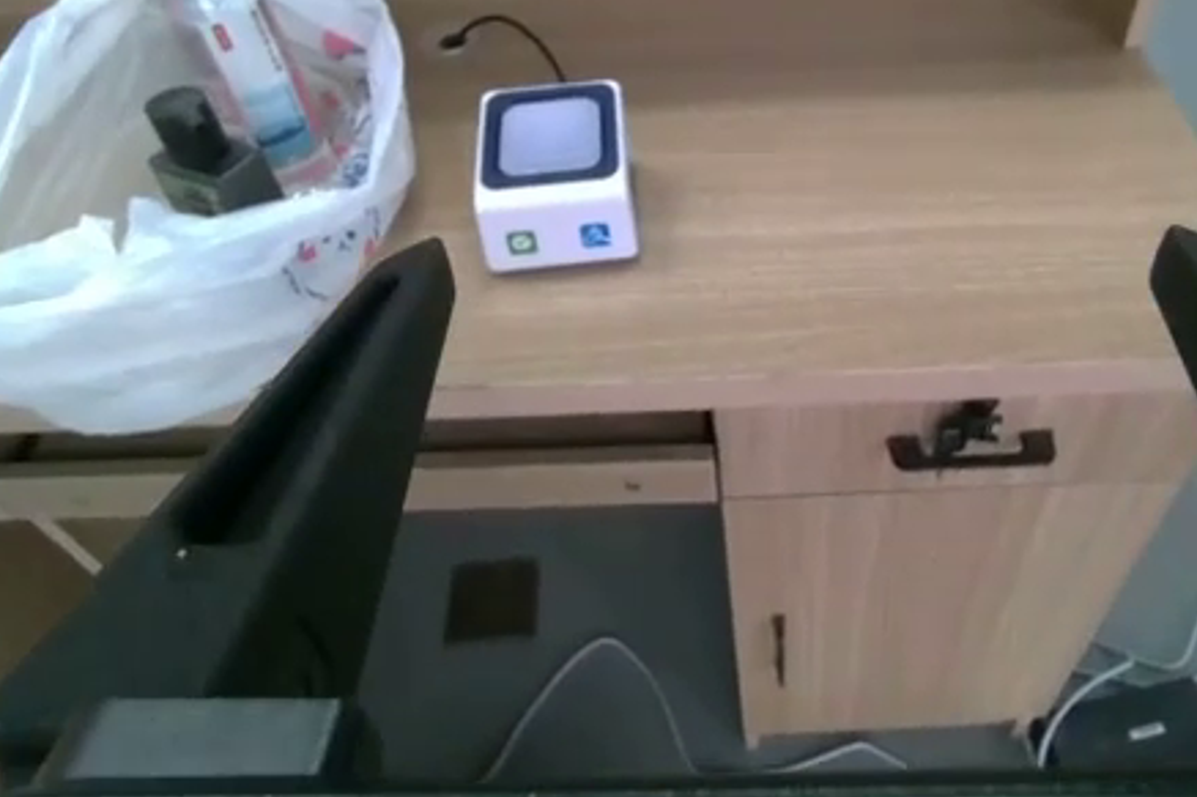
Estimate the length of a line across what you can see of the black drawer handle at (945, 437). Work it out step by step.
True size ~ 10.8 cm
Edges: (888, 441), (1049, 430)
Size in pixels = sqrt((1049 - 888)**2 + (441 - 430)**2) = 161 px
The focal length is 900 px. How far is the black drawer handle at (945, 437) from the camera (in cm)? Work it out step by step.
Depth = focal length * true size / size in pixels = 900 * 10.8 / 161 = 60.4 cm
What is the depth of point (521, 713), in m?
1.004
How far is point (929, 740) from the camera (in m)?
1.042
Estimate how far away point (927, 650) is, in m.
0.891
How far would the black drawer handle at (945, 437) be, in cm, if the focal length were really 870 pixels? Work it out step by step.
Depth = focal length * true size / size in pixels = 870 * 10.8 / 161 = 58.4 cm
